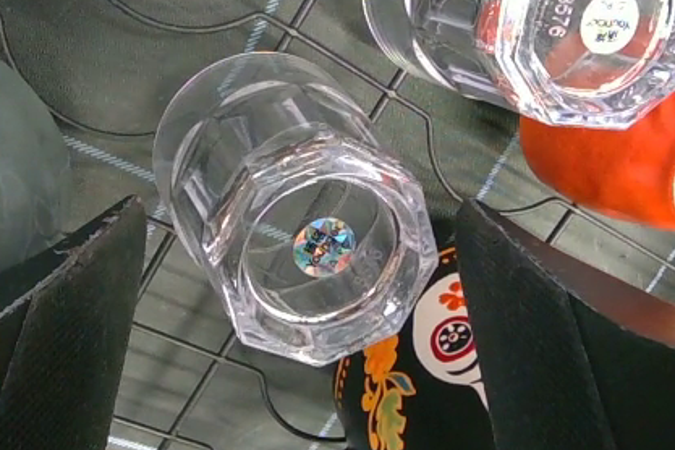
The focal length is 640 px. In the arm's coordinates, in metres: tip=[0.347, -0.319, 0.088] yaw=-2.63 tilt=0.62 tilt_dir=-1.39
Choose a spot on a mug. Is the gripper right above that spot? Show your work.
Mug: pixel (442, 424)
Where the gripper would land: (299, 212)
Gap right in the picture ≈ 0.035 m
Gap up in the picture ≈ -0.059 m
Picture right, in the arm's axes = (cos(yaw), sin(yaw)) = (cos(-2.63), sin(-2.63)) = (-0.872, -0.490)
Picture up, in the arm's axes = (-sin(yaw), cos(yaw)) = (0.490, -0.872)
Move = gap right × picture right + gap up × picture up = 0.035 × (-0.872, -0.490) + (-0.059) × (0.490, -0.872) = (-0.059, 0.034) m
New position = tip + move = (0.347, -0.319) + (-0.059, 0.034) = (0.288, -0.285) m
Distance to move = √((-0.059)² + 0.034²) = 0.068 m
Lined up (within 0.02 m)? 0.068 ≥ 0.02, so no
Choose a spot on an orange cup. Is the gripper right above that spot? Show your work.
Orange cup: pixel (653, 149)
Where the gripper would land: (299, 212)
Gap right in the picture ≈ 0.096 m
Gap up in the picture ≈ 0.008 m
Picture right, in the arm's axes = (cos(yaw), sin(yaw)) = (cos(-2.63), sin(-2.63)) = (-0.872, -0.490)
Picture up, in the arm's axes = (-sin(yaw), cos(yaw)) = (0.490, -0.872)
Move = gap right × picture right + gap up × picture up = 0.096 × (-0.872, -0.490) + 0.008 × (0.490, -0.872) = (-0.080, -0.054) m
New position = tip + move = (0.347, -0.319) + (-0.080, -0.054) = (0.267, -0.373) m
Distance to move = √((-0.080)² + (-0.054)²) = 0.097 m
Lined up (within 0.02 m)? 0.097 ≥ 0.02, so no
